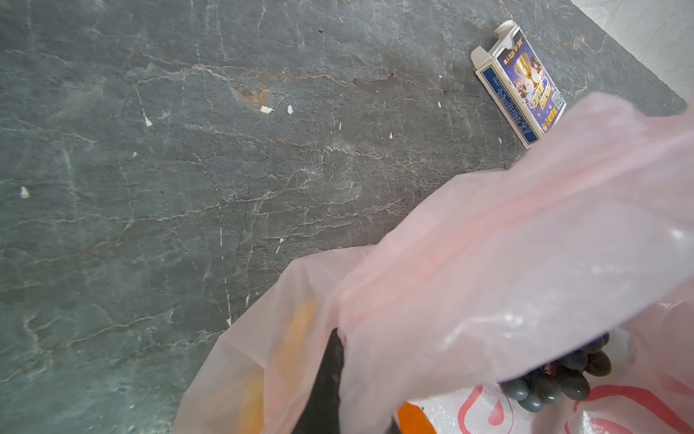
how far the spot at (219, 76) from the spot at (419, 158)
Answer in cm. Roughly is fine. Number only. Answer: 14
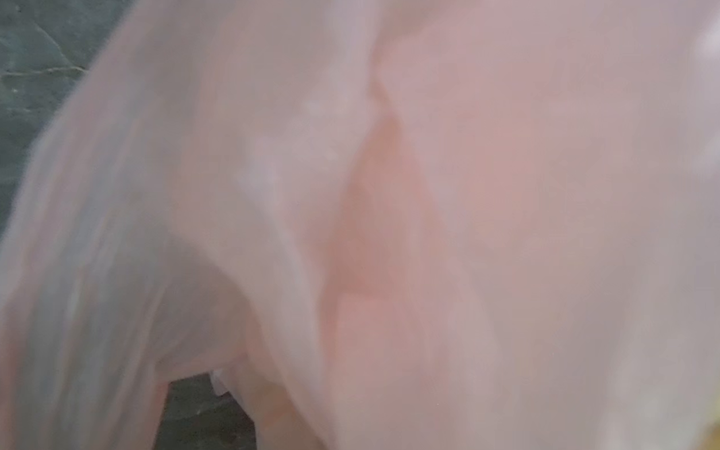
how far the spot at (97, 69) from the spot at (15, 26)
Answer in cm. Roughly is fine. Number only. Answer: 2
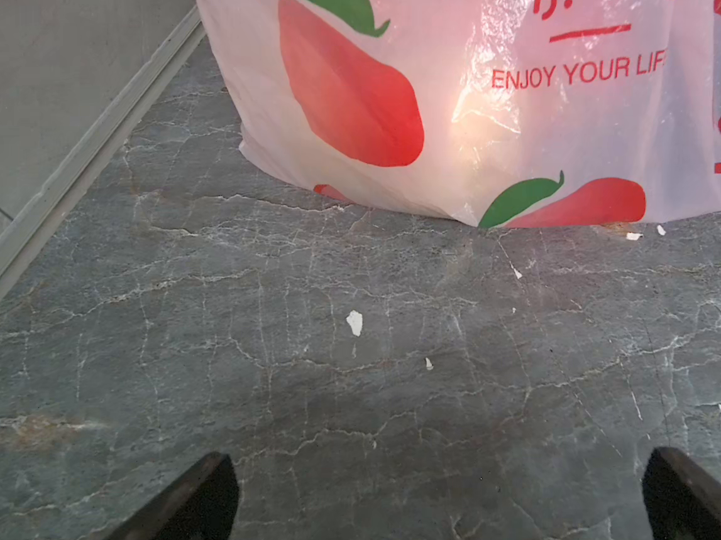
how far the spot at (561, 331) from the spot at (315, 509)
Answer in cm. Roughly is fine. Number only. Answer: 11
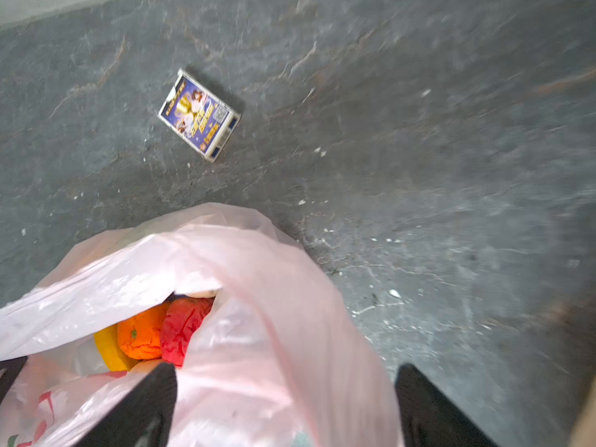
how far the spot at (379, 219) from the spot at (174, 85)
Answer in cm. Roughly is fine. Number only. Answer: 28
